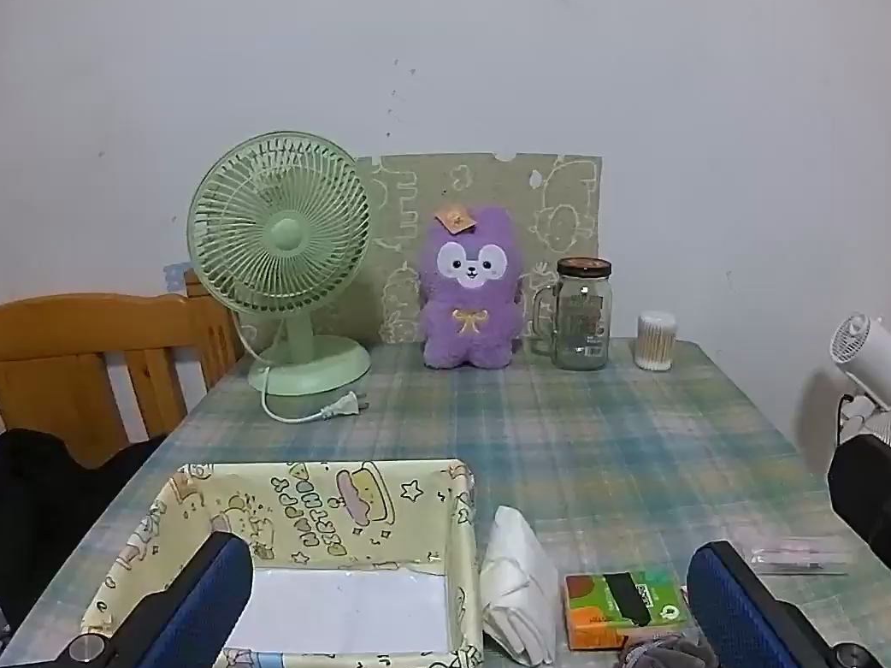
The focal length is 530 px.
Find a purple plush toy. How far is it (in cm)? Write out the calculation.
Pixel: (468, 273)
Edge pixels: (469, 230), (469, 362)
Size in the image = 362 - 230 = 132 px
Actual size ~ 17.7 cm
Distance from the camera = focal length * actual size / size in the image = 530 * 17.7 / 132 = 71.1 cm
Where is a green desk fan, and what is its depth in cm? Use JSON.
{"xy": [278, 227], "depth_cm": 51.4}
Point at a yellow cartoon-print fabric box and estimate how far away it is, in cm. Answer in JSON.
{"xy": [321, 512], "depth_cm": 32.9}
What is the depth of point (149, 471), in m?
0.479
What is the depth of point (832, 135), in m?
0.649
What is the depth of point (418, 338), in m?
0.801
